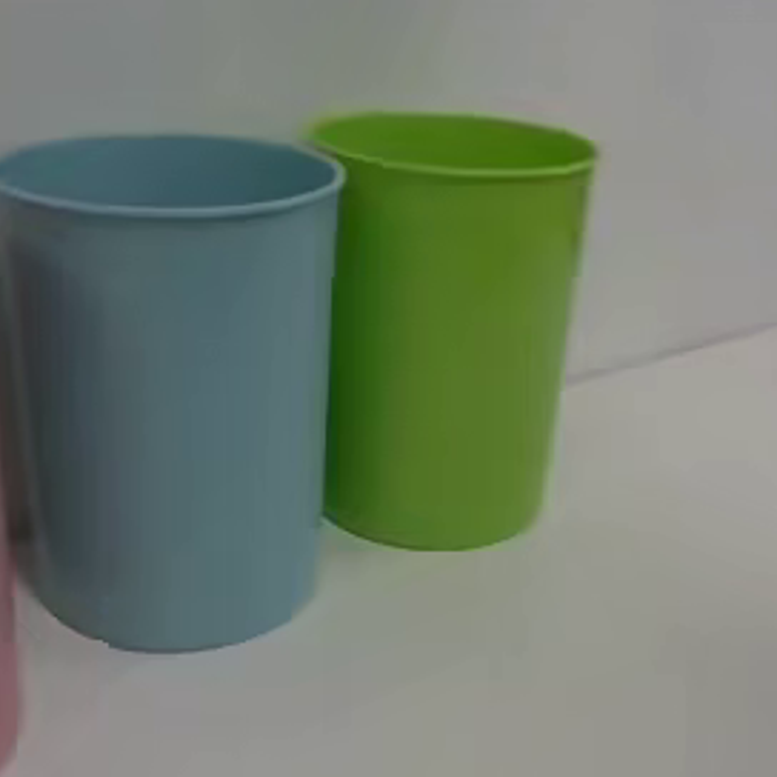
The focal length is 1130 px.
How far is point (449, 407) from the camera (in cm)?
61.5
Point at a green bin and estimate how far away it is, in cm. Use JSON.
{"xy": [455, 278], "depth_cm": 58.1}
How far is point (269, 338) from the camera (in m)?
0.498
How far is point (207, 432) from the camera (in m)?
0.503
